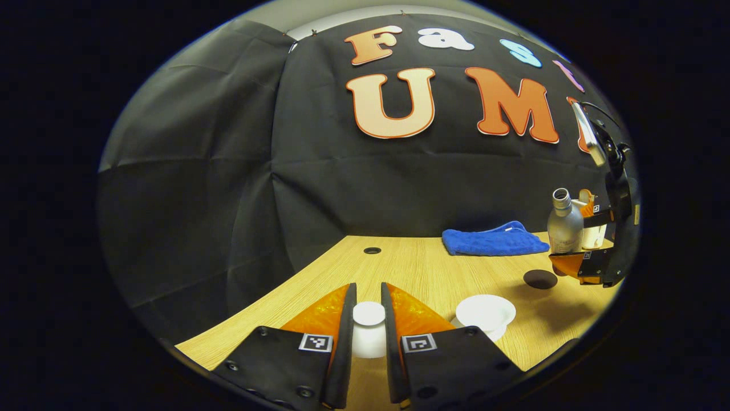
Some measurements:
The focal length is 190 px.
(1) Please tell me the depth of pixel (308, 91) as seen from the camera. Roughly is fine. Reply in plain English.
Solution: Roughly 58 cm from the viewpoint.
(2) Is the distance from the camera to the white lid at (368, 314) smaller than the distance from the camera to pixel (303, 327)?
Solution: Nope
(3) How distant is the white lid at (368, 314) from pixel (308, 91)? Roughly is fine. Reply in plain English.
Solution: Looks like 83 cm.
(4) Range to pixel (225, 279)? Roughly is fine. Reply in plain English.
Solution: About 38 cm.
